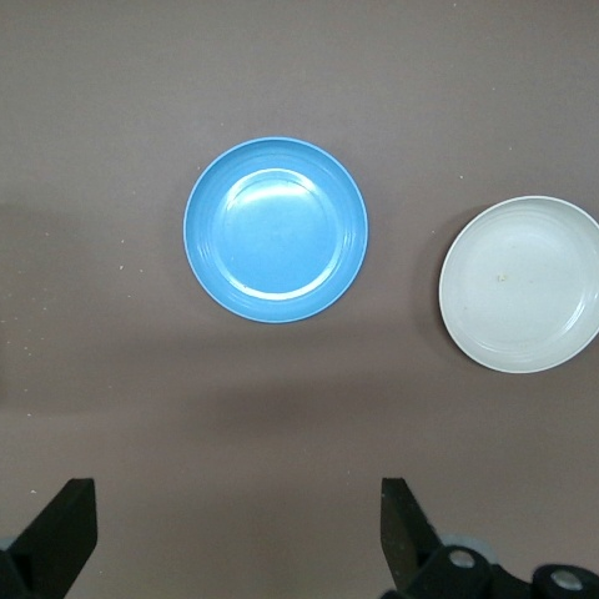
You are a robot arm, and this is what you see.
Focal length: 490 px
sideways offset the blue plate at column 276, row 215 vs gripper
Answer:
right by 1.5 cm
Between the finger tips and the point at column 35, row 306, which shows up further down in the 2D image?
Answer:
the finger tips
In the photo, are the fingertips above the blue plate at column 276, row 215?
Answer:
no
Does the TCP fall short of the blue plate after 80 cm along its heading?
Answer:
no
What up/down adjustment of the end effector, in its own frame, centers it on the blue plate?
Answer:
up by 12.9 cm
